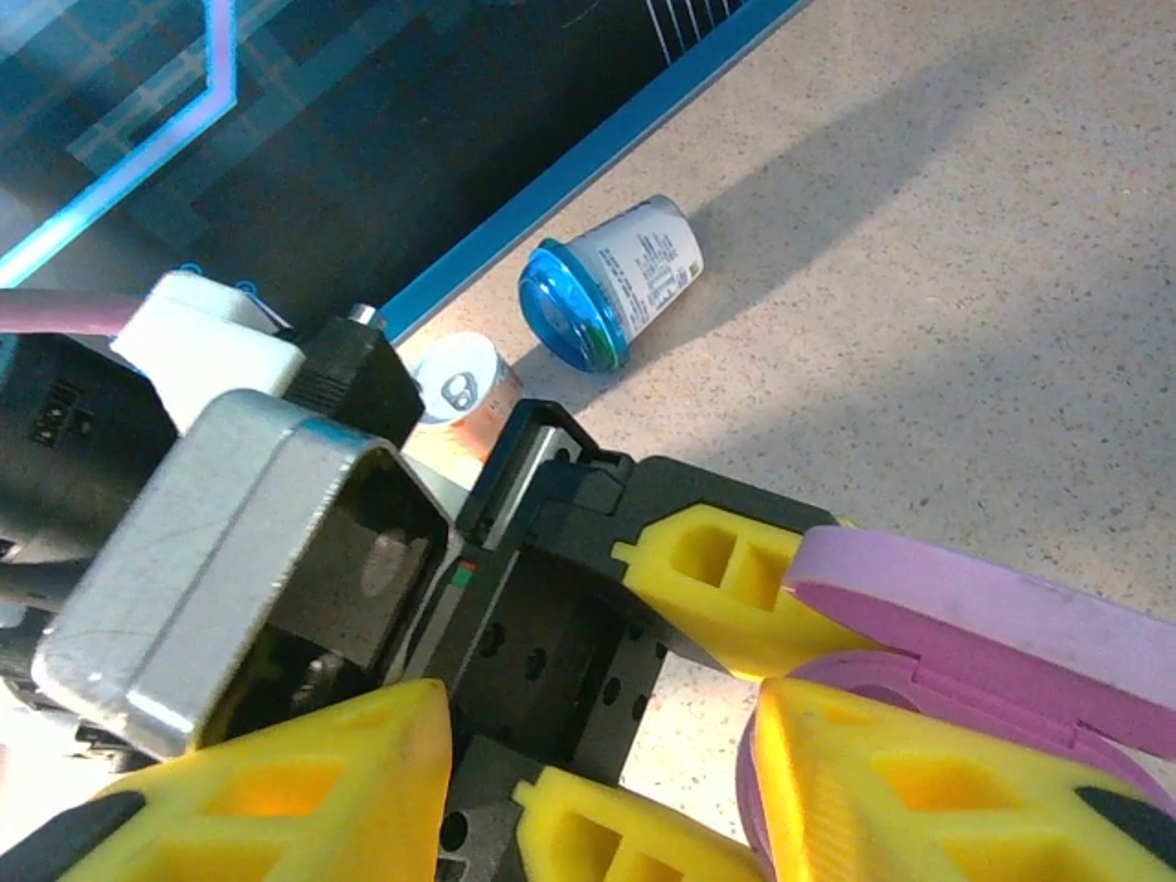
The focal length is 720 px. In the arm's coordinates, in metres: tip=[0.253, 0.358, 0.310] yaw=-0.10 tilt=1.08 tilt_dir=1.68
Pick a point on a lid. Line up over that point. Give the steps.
Lid: pixel (570, 313)
Where the gripper would land: (839, 855)
Gap right in the image ≈ -0.106 m
Gap up in the image ≈ 0.307 m
Image right, in the arm's axes = (cos(yaw), sin(yaw)) = (cos(-0.10), sin(-0.10)) = (0.995, -0.100)
Image up, in the arm's axes = (-sin(yaw), cos(yaw)) = (0.100, 0.995)
Move = gap right × image right + gap up × image up = -0.106 × (0.995, -0.100) + 0.307 × (0.100, 0.995) = (-0.075, 0.316) m
Target = tip + move = (0.253, 0.358) + (-0.075, 0.316) = (0.178, 0.674) m
Length of the move = √((-0.075)² + 0.316²) = 0.325 m
Already lined up (within 0.02 m)? 0.325 ≥ 0.02, so no
